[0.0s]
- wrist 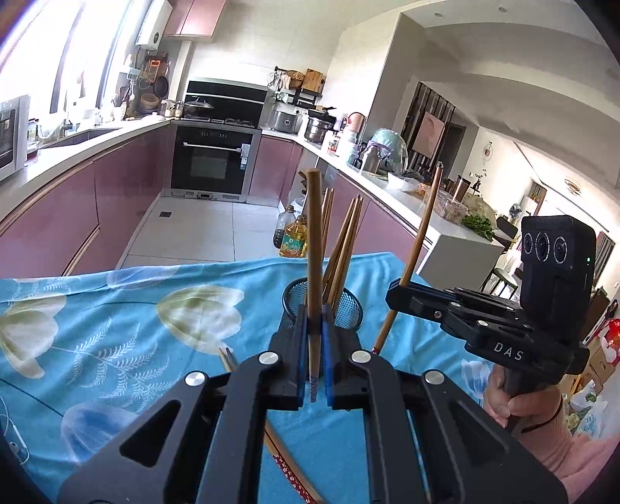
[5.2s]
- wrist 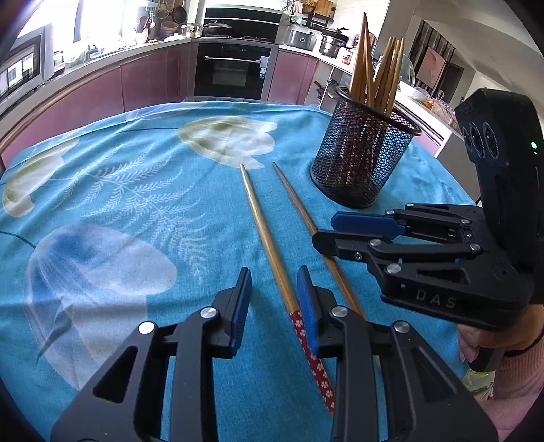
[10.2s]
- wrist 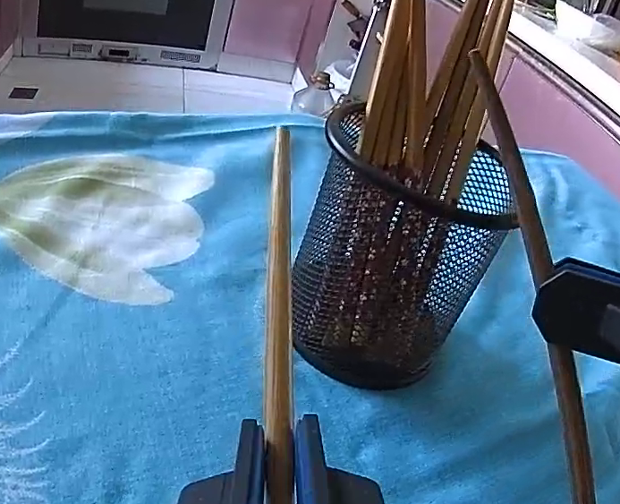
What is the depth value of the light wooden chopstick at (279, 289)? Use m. 0.15 meters.
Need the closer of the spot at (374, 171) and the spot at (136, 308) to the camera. The spot at (374, 171).
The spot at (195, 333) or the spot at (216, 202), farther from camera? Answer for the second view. The spot at (216, 202).
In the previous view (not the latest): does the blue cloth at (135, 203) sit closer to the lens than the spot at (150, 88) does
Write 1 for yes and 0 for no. 1
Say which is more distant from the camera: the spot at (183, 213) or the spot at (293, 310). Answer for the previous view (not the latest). The spot at (183, 213).
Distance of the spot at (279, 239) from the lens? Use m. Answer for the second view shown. 0.16 meters.
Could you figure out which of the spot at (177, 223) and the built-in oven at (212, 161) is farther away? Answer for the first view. The built-in oven at (212, 161).
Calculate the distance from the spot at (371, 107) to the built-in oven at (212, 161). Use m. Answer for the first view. 1.52 meters.
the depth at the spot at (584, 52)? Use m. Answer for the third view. 0.83 meters.
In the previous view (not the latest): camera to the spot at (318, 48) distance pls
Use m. 1.61 meters.
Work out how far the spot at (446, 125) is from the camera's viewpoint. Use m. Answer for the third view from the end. 3.29 meters.
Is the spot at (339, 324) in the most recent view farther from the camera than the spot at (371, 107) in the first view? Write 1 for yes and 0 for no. 0
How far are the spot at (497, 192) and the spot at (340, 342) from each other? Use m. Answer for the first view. 5.24 meters.
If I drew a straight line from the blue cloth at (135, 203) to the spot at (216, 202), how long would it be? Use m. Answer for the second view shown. 0.07 meters.
